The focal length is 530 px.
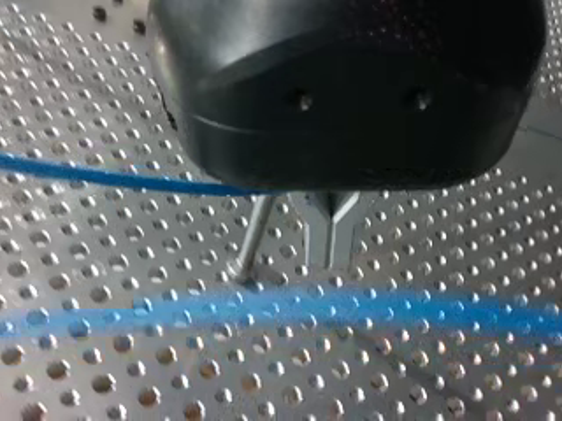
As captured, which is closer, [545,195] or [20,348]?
[20,348]

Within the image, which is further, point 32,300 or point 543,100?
point 543,100

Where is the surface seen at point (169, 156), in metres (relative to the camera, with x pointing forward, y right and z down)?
(0.324, -0.067, -0.032)

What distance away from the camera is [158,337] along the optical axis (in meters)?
0.249

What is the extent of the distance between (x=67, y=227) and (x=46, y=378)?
8.1 cm

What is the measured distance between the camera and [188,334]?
0.253 meters

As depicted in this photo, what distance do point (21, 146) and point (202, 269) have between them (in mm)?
125

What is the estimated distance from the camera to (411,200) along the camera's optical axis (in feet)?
1.147

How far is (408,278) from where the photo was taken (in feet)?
1.001

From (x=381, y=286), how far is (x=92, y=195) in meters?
0.167

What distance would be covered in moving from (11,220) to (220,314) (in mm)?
116

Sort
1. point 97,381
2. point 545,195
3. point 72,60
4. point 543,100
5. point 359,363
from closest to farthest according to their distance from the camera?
point 97,381 < point 359,363 < point 72,60 < point 545,195 < point 543,100

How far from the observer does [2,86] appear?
328mm

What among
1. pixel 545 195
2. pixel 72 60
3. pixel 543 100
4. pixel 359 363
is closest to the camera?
pixel 359 363

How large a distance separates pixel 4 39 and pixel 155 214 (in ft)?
0.566

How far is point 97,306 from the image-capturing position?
252mm

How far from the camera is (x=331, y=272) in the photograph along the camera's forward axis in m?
0.296

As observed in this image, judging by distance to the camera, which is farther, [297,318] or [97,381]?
[297,318]

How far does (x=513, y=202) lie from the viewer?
0.371m

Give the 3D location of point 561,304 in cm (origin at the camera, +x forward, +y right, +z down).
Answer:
(32.0, 16.9, 5.7)

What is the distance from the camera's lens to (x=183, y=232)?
291mm

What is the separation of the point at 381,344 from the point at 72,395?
0.484 ft

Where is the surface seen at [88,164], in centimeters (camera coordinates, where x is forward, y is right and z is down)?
(30.5, -10.9, -2.6)
